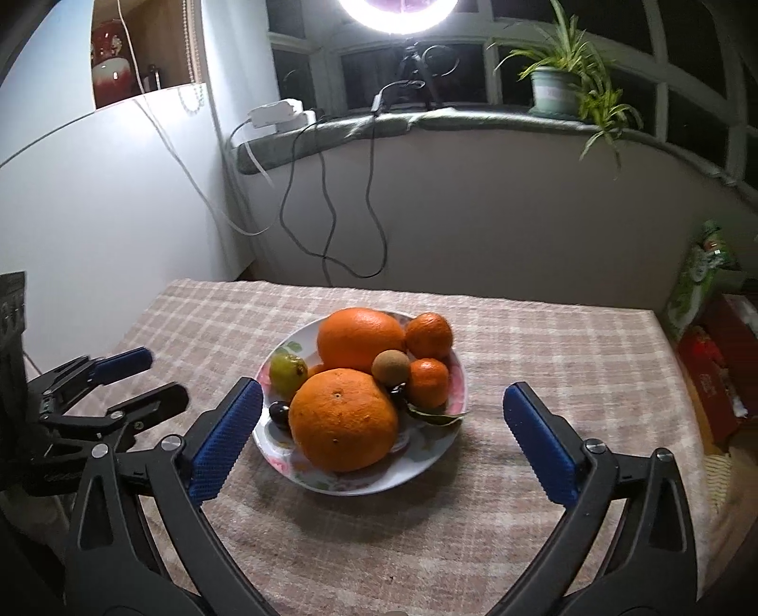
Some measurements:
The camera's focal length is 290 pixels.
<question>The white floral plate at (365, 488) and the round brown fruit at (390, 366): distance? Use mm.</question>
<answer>About 85 millimeters.</answer>
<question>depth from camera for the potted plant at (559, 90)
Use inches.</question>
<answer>About 14.9 inches.</answer>
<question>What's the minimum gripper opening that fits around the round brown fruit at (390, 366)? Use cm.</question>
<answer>About 2.8 centimeters.</answer>
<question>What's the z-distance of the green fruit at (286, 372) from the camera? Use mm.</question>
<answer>About 225 millimeters.</answer>
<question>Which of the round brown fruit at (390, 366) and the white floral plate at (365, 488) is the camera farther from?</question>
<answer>The round brown fruit.</answer>
